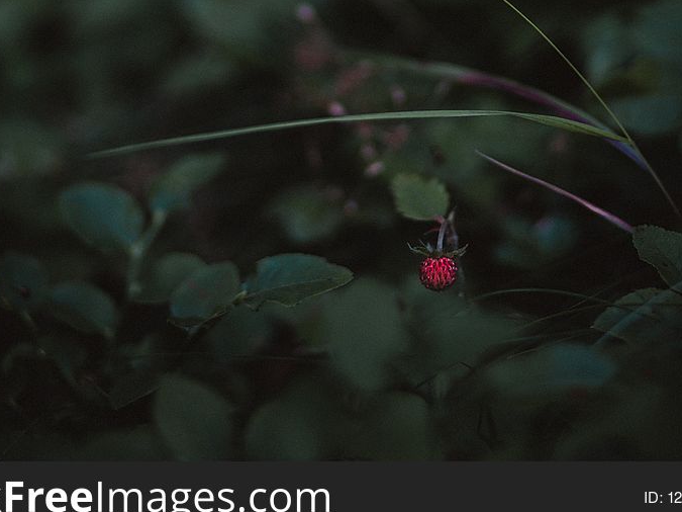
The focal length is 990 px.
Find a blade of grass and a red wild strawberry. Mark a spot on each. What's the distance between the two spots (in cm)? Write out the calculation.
Blade of grass: at (364, 118), depth ≈ 23.7 cm
Red wild strawberry: at (441, 257), depth ≈ 24.6 cm
Offset in the image plane ≈ 3.9 cm
Depth offset = 24.6 - 23.7 = 0.9 cm
Straight-line distance = sqrt(offset in the image plane^2 + depth offset^2) = sqrt(3.9^2 + 0.9^2) = 4.0 cm
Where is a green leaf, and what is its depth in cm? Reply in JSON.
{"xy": [364, 332], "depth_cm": 20.2}
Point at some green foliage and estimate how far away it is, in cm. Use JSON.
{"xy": [293, 279], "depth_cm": 23.3}
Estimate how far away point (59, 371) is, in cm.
25.1
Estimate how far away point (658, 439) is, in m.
0.19
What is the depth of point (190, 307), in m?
0.23
